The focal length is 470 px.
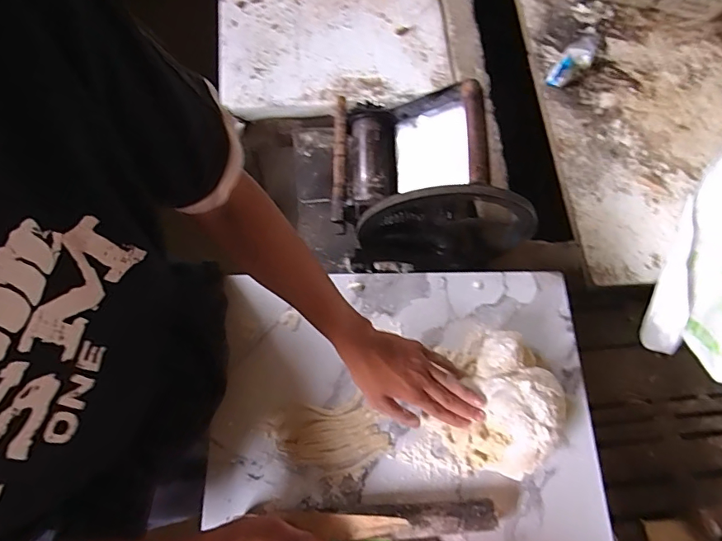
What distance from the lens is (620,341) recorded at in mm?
1046

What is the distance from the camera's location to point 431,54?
1.110m

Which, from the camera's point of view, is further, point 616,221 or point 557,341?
point 616,221

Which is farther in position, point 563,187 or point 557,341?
point 563,187

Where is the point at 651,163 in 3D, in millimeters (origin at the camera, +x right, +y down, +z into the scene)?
(621, -229, 1012)

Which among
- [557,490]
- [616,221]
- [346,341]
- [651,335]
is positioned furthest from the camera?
[616,221]

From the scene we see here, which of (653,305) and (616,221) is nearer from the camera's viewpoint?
(653,305)

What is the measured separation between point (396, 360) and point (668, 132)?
89.9 centimetres

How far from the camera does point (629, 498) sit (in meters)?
0.929

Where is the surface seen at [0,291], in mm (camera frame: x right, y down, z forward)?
(-182, 11, 239)

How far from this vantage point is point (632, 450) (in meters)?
0.968

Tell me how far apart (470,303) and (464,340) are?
5.5 centimetres

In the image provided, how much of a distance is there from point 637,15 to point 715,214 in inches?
23.32

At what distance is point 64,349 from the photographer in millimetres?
311

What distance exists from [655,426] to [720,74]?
0.826m

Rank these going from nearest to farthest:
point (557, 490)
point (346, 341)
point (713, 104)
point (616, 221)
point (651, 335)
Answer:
point (346, 341) → point (557, 490) → point (651, 335) → point (616, 221) → point (713, 104)

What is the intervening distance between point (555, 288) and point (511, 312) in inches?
3.10

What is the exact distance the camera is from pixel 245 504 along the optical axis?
57.0 cm

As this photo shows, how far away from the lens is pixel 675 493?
92.4 cm

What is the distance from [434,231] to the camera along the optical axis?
2.257 feet

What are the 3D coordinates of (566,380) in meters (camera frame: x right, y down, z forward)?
(0.277, 0.148, 0.637)

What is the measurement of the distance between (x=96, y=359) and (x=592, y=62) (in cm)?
116.5

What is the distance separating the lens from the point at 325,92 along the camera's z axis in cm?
105.4
